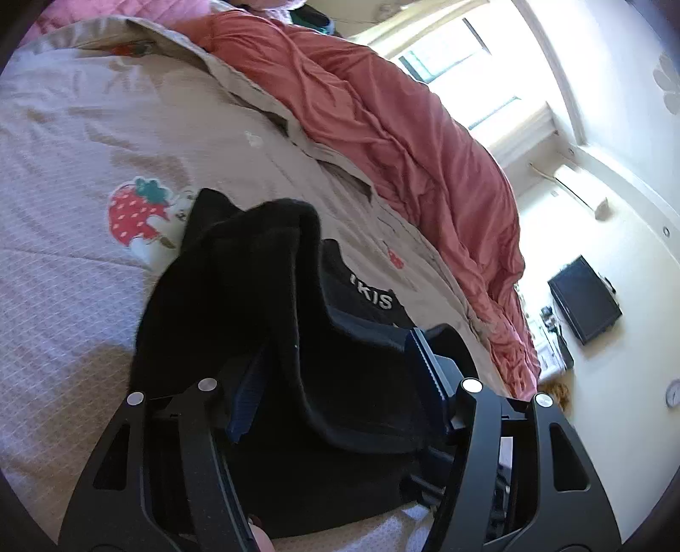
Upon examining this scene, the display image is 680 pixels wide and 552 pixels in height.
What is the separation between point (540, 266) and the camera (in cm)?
212.4

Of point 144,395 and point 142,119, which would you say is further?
point 142,119

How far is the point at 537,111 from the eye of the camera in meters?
2.17

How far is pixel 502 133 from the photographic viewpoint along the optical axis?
2552 mm

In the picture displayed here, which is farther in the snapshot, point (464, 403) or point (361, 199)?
point (361, 199)

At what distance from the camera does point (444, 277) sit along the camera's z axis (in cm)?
66.5

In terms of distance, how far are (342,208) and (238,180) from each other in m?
0.21

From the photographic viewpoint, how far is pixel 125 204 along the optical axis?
0.432 ft

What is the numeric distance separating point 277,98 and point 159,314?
0.45m

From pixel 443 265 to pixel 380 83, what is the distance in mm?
490

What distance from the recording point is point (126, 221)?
0.422ft

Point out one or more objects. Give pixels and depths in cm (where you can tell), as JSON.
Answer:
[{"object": "bed sheet", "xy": [85, 128]}, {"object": "rumpled red duvet", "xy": [404, 128], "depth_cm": 54.1}, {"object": "dark screen", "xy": [585, 300]}]

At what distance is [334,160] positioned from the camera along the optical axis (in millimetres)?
475

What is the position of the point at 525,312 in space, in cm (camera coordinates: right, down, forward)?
(169.9, 37.5, 194.5)

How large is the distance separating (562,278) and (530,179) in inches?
62.91

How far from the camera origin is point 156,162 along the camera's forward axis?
0.17m

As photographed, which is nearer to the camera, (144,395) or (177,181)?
(144,395)

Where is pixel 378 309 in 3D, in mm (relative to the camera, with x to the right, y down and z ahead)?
(45, 45, 305)
